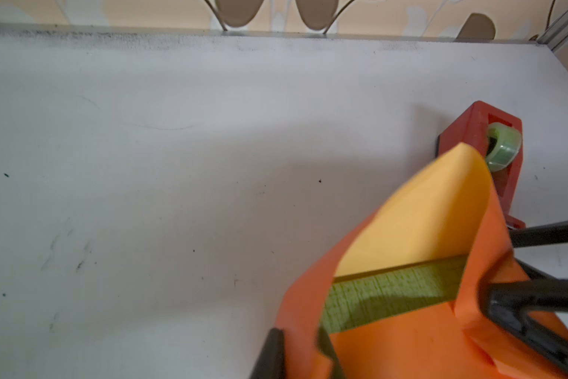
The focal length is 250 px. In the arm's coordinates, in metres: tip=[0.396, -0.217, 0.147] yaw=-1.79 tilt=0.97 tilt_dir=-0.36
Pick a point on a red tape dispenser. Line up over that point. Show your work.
Red tape dispenser: at (484, 133)
Going straight down, the gripper lands at: (296, 345)
Error right in the picture: about 0.216 m
Error up in the picture: about 0.182 m
Picture right, in the arm's axes = (cos(yaw), sin(yaw)) = (cos(-1.79), sin(-1.79)) = (-0.217, -0.976)
Picture up, in the arm's axes = (-sin(yaw), cos(yaw)) = (0.976, -0.217)
Move = error right * picture right + error up * picture up = 0.216 * (-0.217, -0.976) + 0.182 * (0.976, -0.217) = (0.131, -0.250) m
Goal = tip + move = (0.396, -0.217) + (0.131, -0.250) = (0.527, -0.467) m
Length of the move = sqrt(0.131^2 + (-0.250)^2) = 0.282 m
Already lined up (within 0.02 m)? 0.282 >= 0.02, so no
